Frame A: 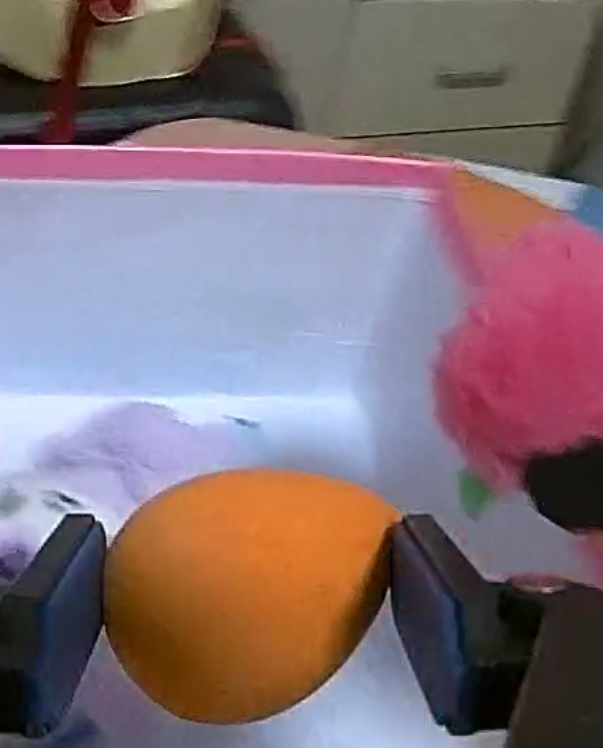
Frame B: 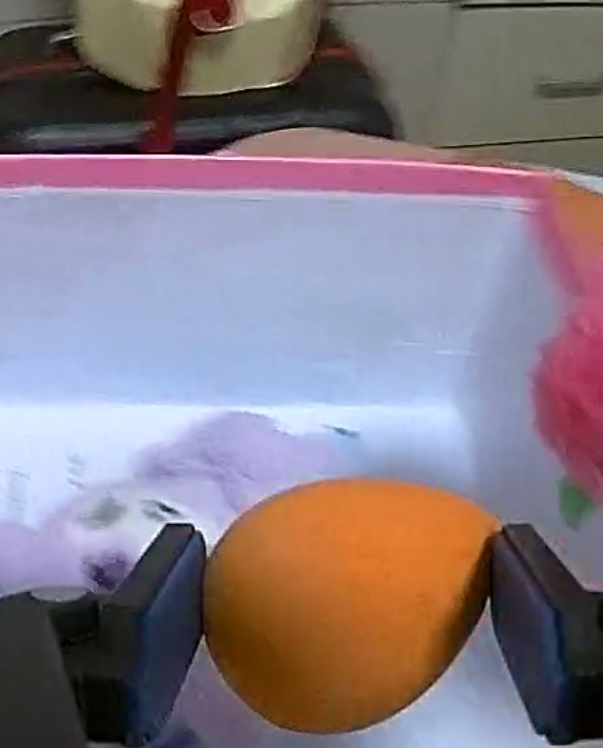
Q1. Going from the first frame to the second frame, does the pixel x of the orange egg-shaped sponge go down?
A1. no

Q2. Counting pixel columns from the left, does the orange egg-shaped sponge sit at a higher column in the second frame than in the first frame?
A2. yes

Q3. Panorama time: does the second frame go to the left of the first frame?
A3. yes

